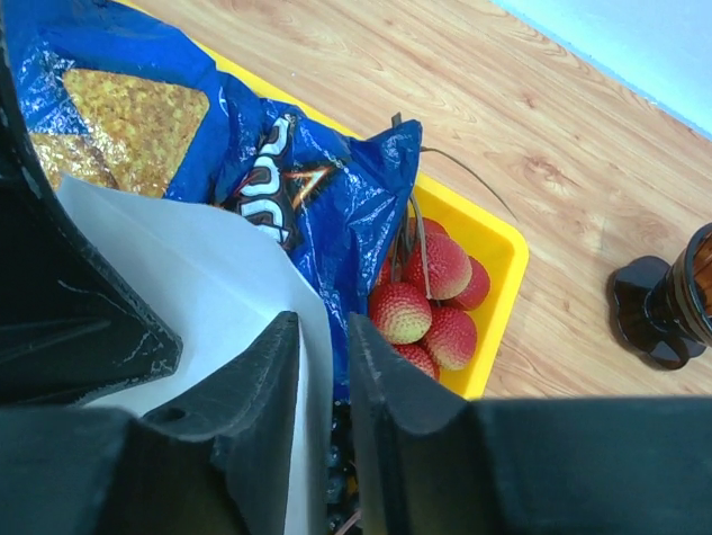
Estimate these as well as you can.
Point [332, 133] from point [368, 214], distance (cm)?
Somewhere around 5.3 centimetres.
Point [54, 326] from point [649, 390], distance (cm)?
Somewhere around 43.7 centimetres.
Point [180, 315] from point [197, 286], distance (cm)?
Somewhere around 1.1 centimetres.
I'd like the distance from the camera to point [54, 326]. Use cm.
Estimated at 11.1 centimetres.
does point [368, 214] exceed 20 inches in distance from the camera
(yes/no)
no
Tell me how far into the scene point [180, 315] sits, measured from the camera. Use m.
Point [180, 315] sits about 0.154 metres away.
